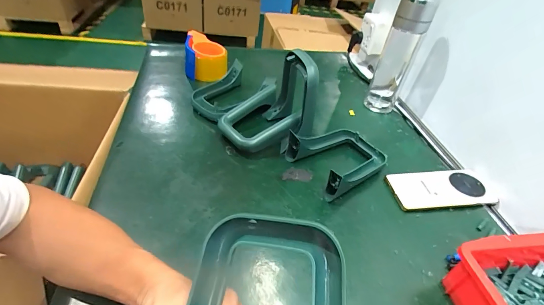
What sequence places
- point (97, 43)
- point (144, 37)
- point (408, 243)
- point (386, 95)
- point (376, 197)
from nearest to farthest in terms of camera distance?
point (408, 243)
point (376, 197)
point (386, 95)
point (97, 43)
point (144, 37)

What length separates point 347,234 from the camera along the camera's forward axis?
0.41 metres

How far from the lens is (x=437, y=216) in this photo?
0.46 metres

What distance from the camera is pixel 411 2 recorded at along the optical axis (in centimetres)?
54.8

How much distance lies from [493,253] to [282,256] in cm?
28.6

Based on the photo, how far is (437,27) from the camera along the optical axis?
569 mm

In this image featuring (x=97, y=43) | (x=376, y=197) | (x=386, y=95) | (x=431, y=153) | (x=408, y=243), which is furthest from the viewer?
(x=97, y=43)

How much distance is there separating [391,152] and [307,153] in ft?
0.58

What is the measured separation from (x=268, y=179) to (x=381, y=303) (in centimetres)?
23.4

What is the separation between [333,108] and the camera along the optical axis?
2.201 feet

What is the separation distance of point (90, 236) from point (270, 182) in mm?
263

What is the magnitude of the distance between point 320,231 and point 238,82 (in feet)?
1.71

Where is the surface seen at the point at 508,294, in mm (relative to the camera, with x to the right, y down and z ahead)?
(286, 172, 354)

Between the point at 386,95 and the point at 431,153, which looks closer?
the point at 431,153

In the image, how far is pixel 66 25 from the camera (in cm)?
226.7

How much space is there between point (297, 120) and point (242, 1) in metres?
2.30

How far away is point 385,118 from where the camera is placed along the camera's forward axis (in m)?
0.66

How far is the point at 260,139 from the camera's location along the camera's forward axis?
50.9cm

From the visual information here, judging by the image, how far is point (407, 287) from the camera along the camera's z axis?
0.36 metres

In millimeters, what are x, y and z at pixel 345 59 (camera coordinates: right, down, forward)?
(225, -289, 892)

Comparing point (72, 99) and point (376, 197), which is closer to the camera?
point (376, 197)

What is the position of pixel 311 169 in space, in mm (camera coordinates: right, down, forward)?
(70, 30, 509)

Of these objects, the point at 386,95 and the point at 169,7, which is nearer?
the point at 386,95
